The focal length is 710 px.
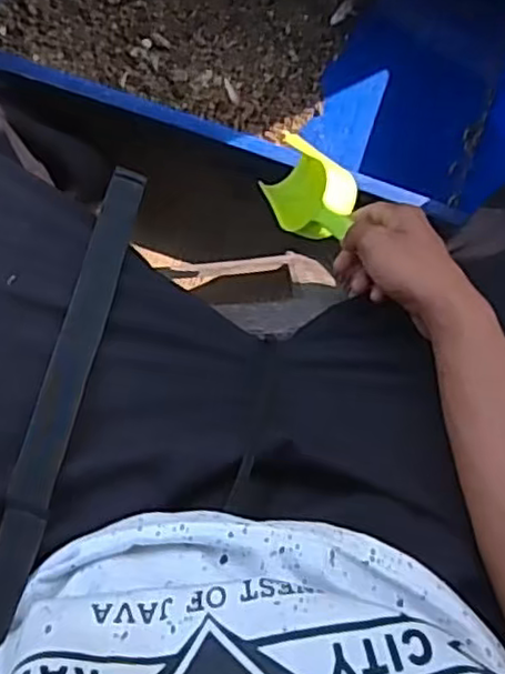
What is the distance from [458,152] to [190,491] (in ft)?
2.370

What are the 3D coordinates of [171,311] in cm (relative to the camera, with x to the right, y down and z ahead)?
(-5.2, -1.7, 45.0)

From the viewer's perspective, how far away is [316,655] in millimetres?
296

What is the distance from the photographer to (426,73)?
944 mm

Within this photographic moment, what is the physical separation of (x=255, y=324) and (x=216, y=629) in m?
0.250

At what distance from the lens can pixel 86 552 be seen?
36.9 cm

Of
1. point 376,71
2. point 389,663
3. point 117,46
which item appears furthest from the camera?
point 376,71

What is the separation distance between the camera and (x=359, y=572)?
0.376 meters

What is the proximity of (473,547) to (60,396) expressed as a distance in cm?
24.9

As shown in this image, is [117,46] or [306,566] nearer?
[306,566]

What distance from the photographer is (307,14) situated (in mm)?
899

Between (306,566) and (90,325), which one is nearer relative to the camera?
(306,566)

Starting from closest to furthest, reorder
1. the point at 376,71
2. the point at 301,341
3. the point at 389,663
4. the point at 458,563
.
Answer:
1. the point at 389,663
2. the point at 458,563
3. the point at 301,341
4. the point at 376,71

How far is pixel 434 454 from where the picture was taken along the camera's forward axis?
0.448 meters

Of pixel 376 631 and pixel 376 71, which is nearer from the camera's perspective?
pixel 376 631

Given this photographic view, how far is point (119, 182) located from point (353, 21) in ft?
1.848

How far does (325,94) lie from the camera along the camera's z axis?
0.929 metres

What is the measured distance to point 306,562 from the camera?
36.4 centimetres

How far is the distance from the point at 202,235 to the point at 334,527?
0.618m

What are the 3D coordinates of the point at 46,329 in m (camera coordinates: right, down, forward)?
(-0.124, -0.005, 0.419)

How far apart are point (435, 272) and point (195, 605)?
0.268m

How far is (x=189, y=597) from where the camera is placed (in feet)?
1.026

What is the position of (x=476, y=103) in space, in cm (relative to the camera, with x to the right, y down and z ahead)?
(30.1, -31.5, 95.4)
